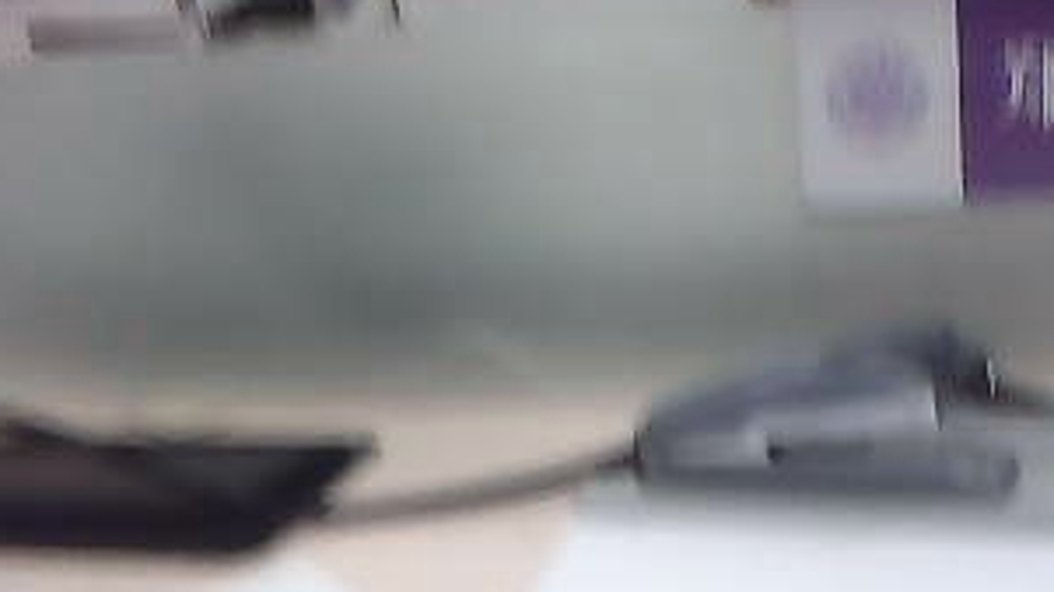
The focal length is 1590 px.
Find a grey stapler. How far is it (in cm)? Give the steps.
Pixel: (898, 415)
Edges: (868, 497), (882, 333)
Size in pixels = sqrt((882 - 868)^2 + (497 - 333)^2) = 165 px
Actual size: about 5.7 cm
Distance from the camera = focal length * actual size / size in pixels = 1590 * 5.7 / 165 = 54.9 cm
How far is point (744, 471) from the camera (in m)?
0.56
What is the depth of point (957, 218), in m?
0.59
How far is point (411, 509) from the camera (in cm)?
59.4
